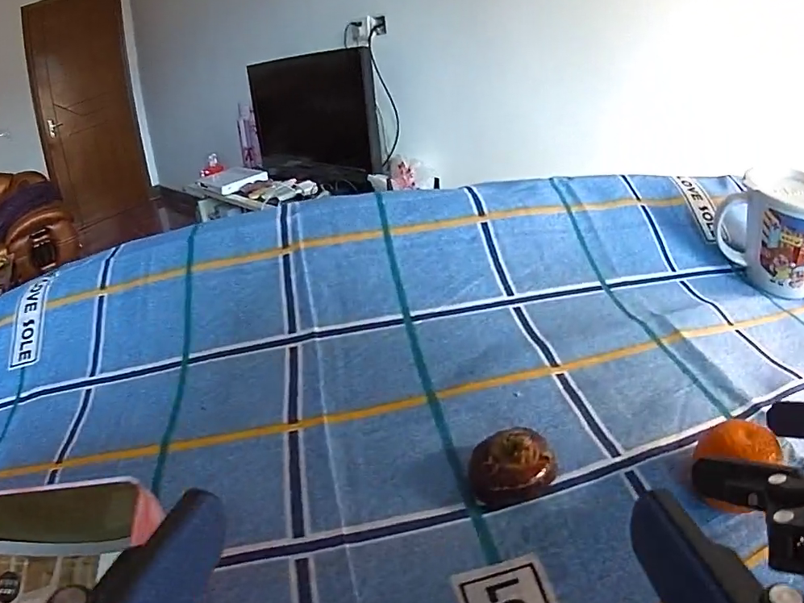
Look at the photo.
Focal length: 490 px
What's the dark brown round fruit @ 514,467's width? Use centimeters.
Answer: About 4.0 cm
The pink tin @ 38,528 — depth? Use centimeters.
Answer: About 17.8 cm
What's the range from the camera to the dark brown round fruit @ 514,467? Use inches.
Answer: About 8.1 in
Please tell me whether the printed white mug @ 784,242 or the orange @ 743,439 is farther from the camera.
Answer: The printed white mug
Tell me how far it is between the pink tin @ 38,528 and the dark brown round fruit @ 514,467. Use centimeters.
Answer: About 23.6 cm
